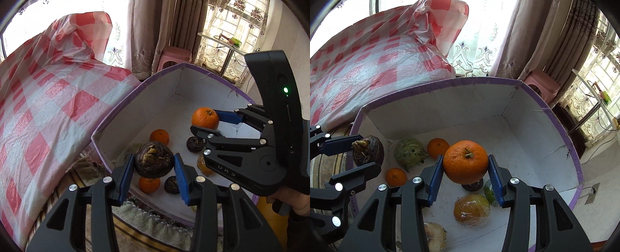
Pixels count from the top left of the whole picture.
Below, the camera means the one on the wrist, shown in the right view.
the pink plastic stool at [541, 82] depth value:
0.756 m
closer to camera (the spot at [541, 82] vs the spot at [551, 175]):
The spot at [551, 175]
measured depth of the spot at [430, 176]:
0.082 m
real distance the spot at [532, 43] to the pink plastic stool at [541, 82]:
0.322 m
the spot at [532, 43] camera range:
0.617 m
the spot at [458, 152] or the spot at [377, 86] in front:
The spot at [458, 152]
camera range to the spot at [524, 122]:
0.242 m
